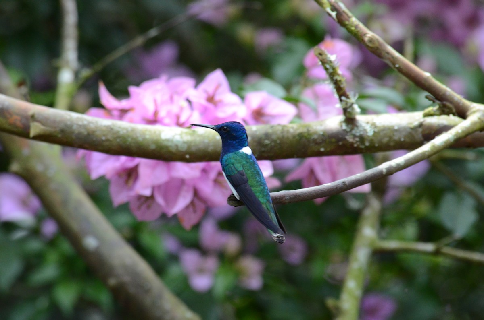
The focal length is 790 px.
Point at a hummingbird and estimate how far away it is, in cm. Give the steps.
Position in the image: (247, 176)
Opposite edges: (220, 123), (280, 242)
Apparent size = √((280 − 220)² + (242 − 123)²) = 133 px
True size ≈ 8.1 cm
Depth = focal length × true size ÷ apparent size = 790 × 8.1 ÷ 133 = 48.1 cm
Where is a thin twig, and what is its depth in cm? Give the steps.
Position in the image: (133, 45)
Opposite edges: (77, 82), (199, 12)
Apparent size = √((199 − 77)² + (82 − 12)²) = 141 px
True size ≈ 15.0 cm
Depth = focal length × true size ÷ apparent size = 790 × 15.0 ÷ 141 = 84.0 cm
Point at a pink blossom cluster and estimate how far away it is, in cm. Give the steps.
Position in the image: (179, 112)
Opposite edges: (109, 190), (263, 91)
Apparent size = √((263 − 109)² + (190 − 91)²) = 183 px
True size ≈ 14.9 cm
Depth = focal length × true size ÷ apparent size = 790 × 14.9 ÷ 183 = 64.3 cm
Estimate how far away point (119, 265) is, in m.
0.786
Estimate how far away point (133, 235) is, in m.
1.006
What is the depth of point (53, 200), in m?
0.783
